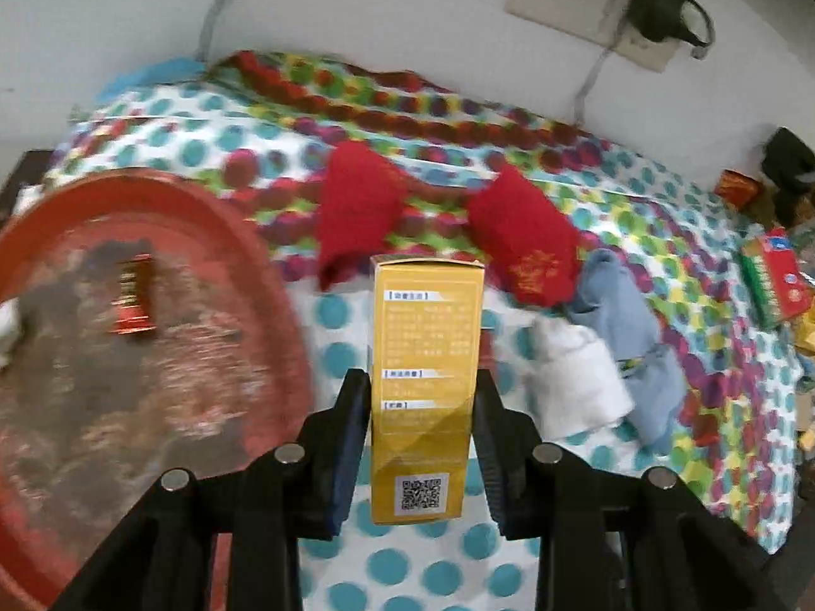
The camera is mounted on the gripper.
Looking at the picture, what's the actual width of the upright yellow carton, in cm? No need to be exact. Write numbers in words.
Three centimetres
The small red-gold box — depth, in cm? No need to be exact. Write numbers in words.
Twenty centimetres
